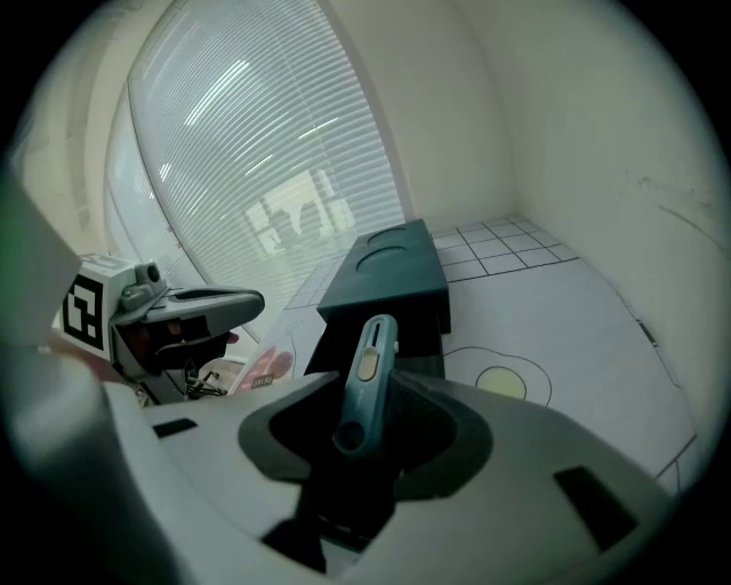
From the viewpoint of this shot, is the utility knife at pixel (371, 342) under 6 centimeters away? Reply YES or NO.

NO.

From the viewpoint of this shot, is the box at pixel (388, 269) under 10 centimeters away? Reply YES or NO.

NO.

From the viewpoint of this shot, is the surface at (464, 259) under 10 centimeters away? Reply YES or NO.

NO.

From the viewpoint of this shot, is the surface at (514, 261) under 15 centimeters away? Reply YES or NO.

NO.

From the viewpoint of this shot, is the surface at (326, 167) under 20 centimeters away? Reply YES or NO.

NO.

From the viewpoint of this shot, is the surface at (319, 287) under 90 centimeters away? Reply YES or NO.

YES.

